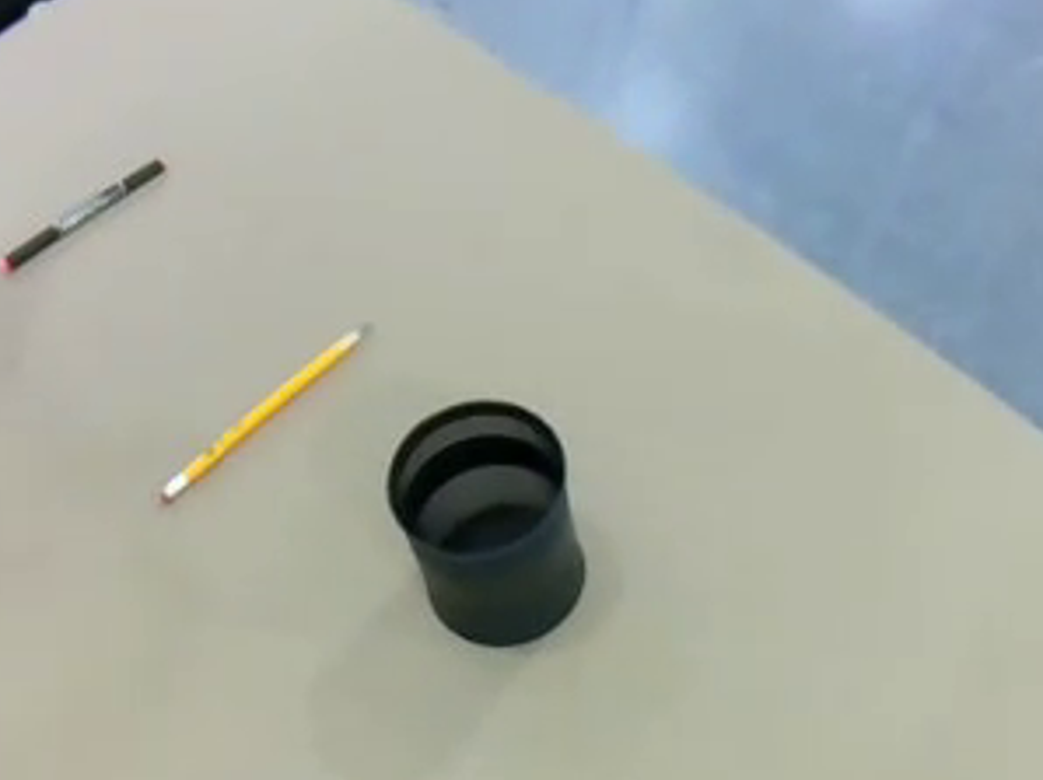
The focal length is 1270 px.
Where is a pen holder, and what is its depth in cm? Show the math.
Location: (477, 477)
Endpoints: (447, 409), (542, 631)
Span in the image = sqrt((542 - 447)^2 + (631 - 409)^2) = 241 px
True span ≈ 11.9 cm
Depth = focal length * true span / span in the image = 1270 * 11.9 / 241 = 62.7 cm
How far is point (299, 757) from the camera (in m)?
0.622
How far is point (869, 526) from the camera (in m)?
0.645
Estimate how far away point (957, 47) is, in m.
2.149
